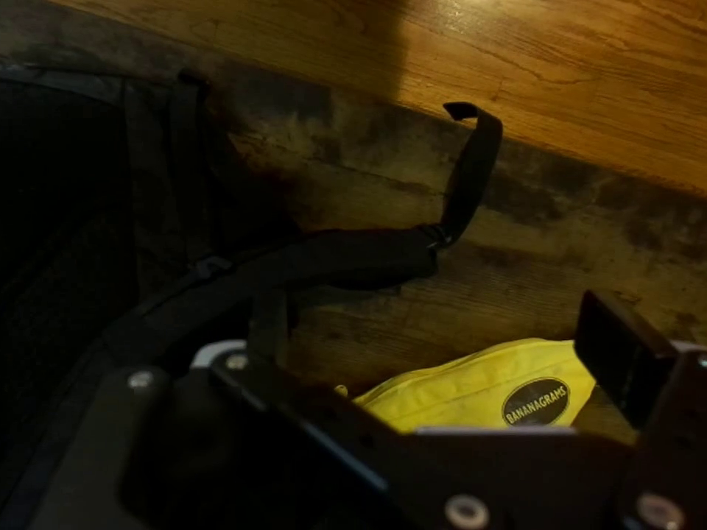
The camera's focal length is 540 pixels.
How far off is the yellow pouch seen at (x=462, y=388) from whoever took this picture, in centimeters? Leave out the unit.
39

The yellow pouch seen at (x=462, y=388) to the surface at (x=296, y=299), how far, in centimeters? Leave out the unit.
14

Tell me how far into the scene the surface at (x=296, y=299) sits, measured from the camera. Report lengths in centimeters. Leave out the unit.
41

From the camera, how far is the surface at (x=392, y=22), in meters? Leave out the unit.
1.07

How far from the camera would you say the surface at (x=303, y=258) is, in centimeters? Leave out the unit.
33

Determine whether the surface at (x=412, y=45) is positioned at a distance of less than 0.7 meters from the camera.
Nope.

